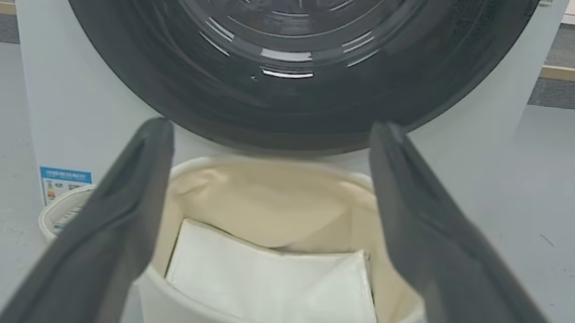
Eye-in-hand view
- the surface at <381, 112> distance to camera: 0.548 metres
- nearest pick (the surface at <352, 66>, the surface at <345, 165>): the surface at <352, 66>
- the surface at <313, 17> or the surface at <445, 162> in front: the surface at <313, 17>
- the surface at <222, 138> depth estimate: 0.576 metres
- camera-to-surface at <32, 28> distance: 0.532 metres
